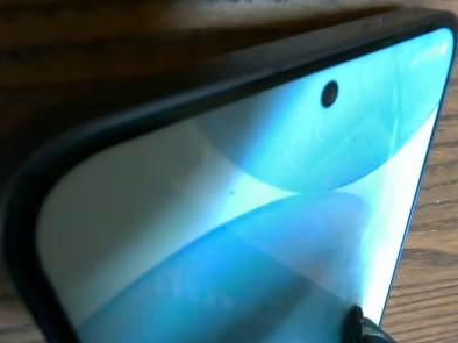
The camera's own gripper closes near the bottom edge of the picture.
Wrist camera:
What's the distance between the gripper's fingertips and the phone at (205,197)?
2.0 in
